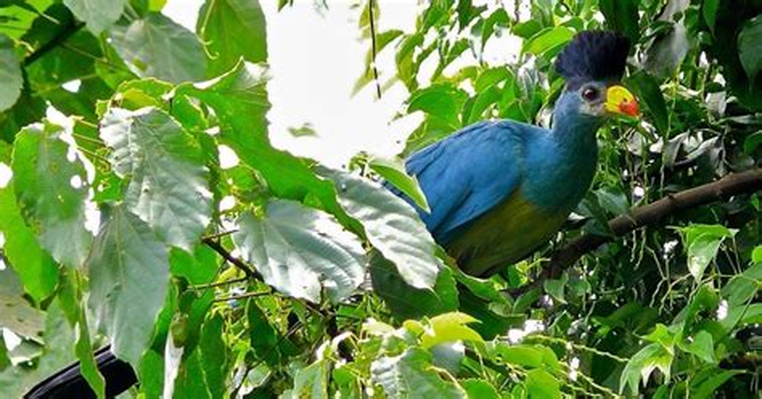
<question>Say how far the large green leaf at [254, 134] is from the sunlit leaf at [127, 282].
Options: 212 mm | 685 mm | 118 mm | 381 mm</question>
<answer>212 mm</answer>
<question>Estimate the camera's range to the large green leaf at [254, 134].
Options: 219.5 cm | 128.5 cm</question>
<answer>219.5 cm</answer>
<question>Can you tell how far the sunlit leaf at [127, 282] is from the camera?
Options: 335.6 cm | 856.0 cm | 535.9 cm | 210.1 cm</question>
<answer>210.1 cm</answer>
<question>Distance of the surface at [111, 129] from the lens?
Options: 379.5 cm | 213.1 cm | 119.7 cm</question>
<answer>213.1 cm</answer>
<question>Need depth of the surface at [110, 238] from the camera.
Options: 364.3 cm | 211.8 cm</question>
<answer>211.8 cm</answer>
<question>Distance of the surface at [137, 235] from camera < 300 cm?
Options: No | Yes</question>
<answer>Yes</answer>
